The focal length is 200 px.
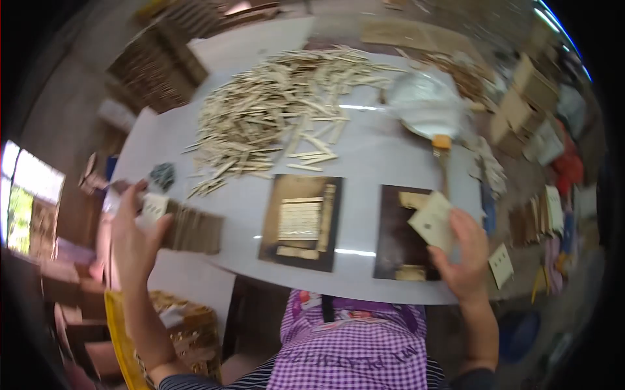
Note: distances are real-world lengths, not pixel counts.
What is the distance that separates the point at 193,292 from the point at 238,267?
1.542ft

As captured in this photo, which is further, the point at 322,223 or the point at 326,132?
the point at 326,132

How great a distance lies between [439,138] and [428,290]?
30.7 cm

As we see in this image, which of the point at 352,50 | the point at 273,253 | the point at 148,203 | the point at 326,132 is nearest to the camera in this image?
the point at 148,203

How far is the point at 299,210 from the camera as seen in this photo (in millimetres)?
412

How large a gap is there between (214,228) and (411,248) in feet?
1.346

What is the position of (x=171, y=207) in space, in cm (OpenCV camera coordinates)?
(-23.5, 1.4, 29.1)

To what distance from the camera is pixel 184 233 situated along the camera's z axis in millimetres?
324

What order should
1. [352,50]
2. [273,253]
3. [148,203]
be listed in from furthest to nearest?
[352,50] > [273,253] > [148,203]

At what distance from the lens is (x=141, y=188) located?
52.0 cm

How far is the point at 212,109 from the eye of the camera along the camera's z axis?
55.5 centimetres

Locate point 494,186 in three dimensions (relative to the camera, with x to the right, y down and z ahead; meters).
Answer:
(0.453, -0.032, 0.323)

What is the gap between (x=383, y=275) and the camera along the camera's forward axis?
1.115 feet

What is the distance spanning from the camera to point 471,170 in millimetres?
364

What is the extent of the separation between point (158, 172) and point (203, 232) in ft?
1.220

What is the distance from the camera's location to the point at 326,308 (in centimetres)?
38.4

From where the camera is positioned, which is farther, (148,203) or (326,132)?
(326,132)

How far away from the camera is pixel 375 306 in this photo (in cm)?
38.6

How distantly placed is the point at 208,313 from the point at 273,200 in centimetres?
52.4

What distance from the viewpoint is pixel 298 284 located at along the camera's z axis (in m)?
0.371

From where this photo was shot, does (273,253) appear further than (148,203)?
Yes

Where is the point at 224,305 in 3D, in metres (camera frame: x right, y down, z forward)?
(-0.307, 0.392, 0.618)

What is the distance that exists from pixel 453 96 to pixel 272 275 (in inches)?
24.17
